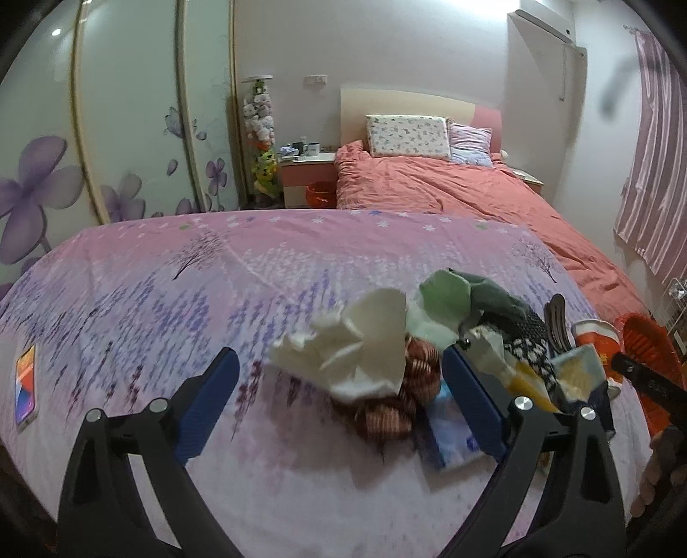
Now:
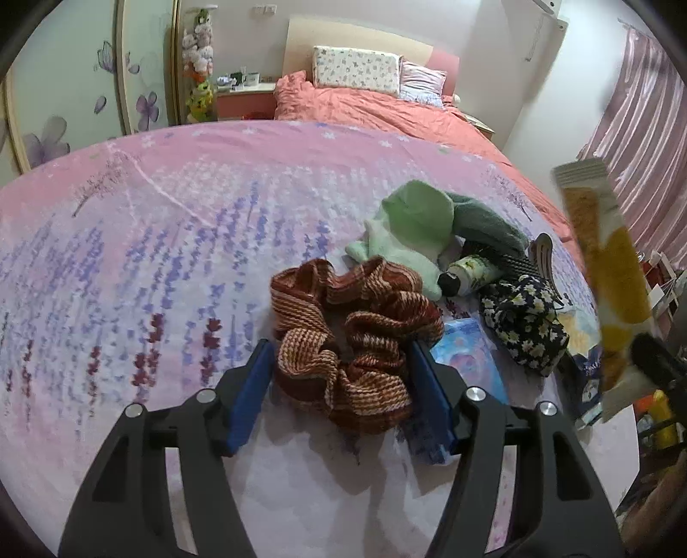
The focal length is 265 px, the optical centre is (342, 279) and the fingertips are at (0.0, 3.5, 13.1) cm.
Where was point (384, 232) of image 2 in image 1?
[417, 310]
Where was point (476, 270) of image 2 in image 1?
[484, 336]
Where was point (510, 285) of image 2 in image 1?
[510, 345]
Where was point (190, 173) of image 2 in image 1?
[274, 258]
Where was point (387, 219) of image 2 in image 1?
[422, 299]
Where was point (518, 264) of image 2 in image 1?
[523, 327]
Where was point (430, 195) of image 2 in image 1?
[451, 280]
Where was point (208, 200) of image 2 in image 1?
[291, 282]
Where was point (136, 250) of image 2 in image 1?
[238, 315]
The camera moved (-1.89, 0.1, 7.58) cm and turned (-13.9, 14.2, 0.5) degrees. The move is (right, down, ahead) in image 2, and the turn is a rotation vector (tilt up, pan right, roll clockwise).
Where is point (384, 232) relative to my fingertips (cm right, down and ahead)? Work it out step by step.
Match in image 1: (417, 310)
Lens distortion: too large to triangulate
Estimated depth ≈ 18.4 cm
Right of the camera = (x − centre x) × depth / focal length = (384 − 342) × 18.4 / 265 = 2.9 cm
Down from the camera = (y − centre y) × depth / focal length = (232 − 279) × 18.4 / 265 = -3.3 cm
From the fingertips = (right, down, depth) − fingertips = (2.9, -3.3, 18.4) − (0.0, 3.5, 13.1) = (2.9, -6.8, 5.3) cm
Between the fingers? no
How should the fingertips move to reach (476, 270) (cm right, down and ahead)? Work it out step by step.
Match in image 1: (484, 336)
Lens distortion: too large to triangulate
Estimated depth ≈ 16.4 cm
Right of the camera ≈ 9.1 cm
Down from the camera ≈ -0.6 cm
From the fingertips = (right, down, depth) − fingertips = (9.1, -0.6, 16.4) − (0.0, 3.5, 13.1) = (9.1, -4.1, 3.3) cm
Between the fingers? no
